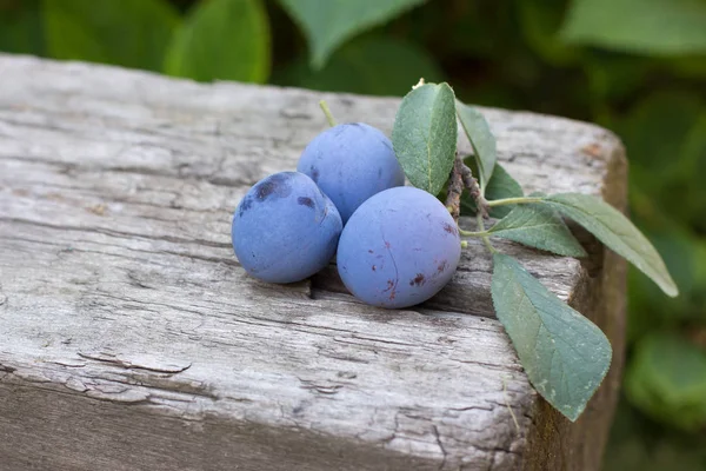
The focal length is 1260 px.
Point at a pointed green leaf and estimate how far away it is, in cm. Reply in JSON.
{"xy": [550, 338], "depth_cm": 29.9}
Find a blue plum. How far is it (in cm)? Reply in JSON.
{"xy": [399, 249], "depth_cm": 30.3}
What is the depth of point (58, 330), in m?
0.32
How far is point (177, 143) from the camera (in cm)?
41.0
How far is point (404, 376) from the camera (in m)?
0.29
